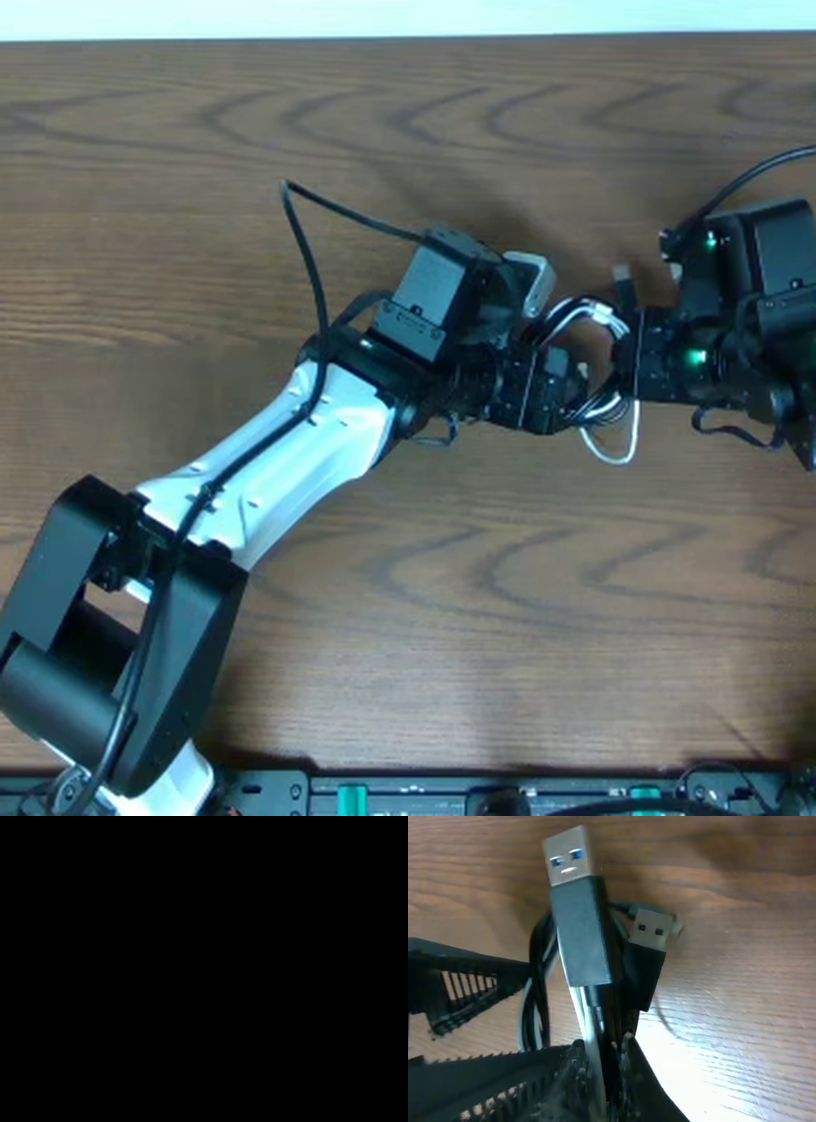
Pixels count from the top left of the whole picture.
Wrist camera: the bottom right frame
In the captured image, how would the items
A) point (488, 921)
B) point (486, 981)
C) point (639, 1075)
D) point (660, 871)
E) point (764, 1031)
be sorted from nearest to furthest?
1. point (639, 1075)
2. point (486, 981)
3. point (764, 1031)
4. point (660, 871)
5. point (488, 921)

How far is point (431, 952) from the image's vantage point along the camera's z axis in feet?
0.499

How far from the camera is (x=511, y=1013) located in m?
0.285

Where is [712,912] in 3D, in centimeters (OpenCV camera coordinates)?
(7.5, -4.2, 20.8)

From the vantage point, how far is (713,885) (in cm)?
20.7

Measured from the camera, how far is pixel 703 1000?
0.214 metres

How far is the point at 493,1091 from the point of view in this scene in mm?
98

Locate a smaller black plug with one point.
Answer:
(651, 930)

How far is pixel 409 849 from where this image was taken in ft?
1.089

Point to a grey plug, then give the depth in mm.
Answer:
(577, 910), 88 mm

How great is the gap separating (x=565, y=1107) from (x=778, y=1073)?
19.6cm

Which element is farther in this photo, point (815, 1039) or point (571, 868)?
point (815, 1039)

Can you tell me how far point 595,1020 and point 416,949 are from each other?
0.397 feet

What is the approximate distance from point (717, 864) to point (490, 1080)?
0.656 ft

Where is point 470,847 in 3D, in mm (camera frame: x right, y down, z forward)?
(-156, -133, 293)

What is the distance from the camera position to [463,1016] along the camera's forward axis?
0.176 metres

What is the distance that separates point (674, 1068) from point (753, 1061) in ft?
0.189

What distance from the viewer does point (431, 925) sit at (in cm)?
32.4

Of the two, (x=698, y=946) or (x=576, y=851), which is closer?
(x=576, y=851)
